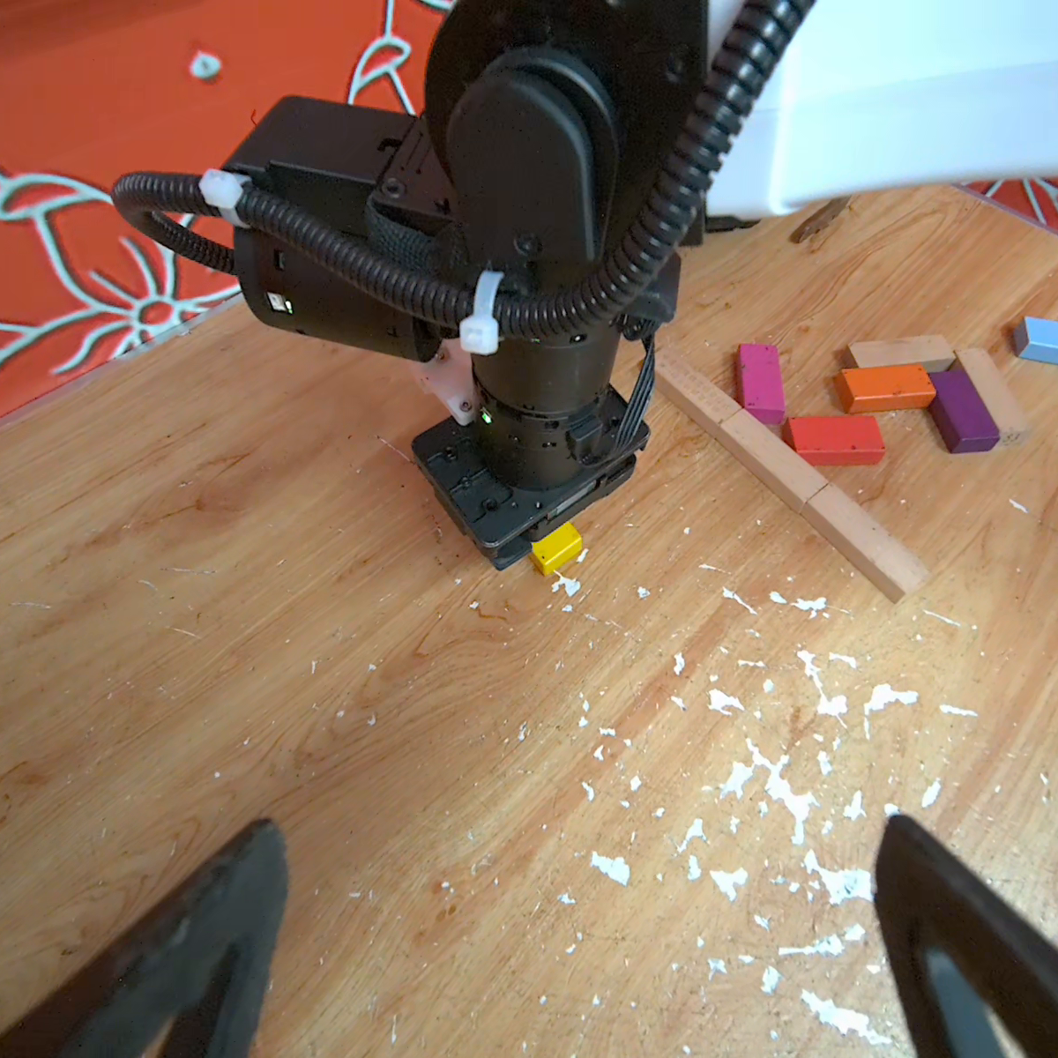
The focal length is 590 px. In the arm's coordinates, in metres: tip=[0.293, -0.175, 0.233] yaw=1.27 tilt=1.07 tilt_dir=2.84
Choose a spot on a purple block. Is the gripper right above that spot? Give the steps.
Purple block: at (959, 413)
Where the gripper would land: (583, 910)
Offset right in the image ≈ 0.263 m
Offset up in the image ≈ 0.272 m
Image right, in the arm's axes = (cos(yaw), sin(yaw)) = (cos(1.27), sin(1.27)) = (0.296, 0.955)
Image up, in the arm's axes = (-sin(yaw), cos(yaw)) = (-0.955, 0.296)
Move = offset right · image right + offset up · image up = 0.263 · (0.296, 0.955) + 0.272 · (-0.955, 0.296) = (-0.182, 0.332) m
Goal = tip + move = (0.293, -0.175) + (-0.182, 0.332) = (0.111, 0.157) m
Length of the move = √((-0.182)² + 0.332²) = 0.379 m
Lined up (within 0.02 m)? 0.379 ≥ 0.02, so no
